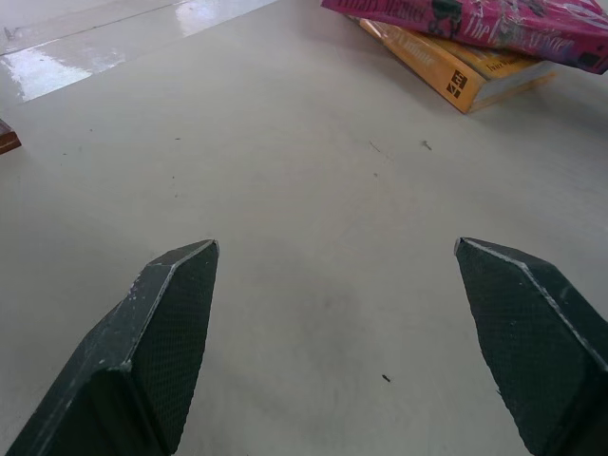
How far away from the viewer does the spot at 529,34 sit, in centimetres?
Close to 24.1 centimetres.

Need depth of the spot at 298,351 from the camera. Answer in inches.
4.8 inches or so.

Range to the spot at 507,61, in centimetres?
It's about 25.0 centimetres away.

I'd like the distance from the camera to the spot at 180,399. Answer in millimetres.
Around 72 millimetres.

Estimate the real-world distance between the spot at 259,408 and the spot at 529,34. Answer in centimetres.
It comes to 27.5 centimetres.

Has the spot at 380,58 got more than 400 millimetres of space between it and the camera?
no

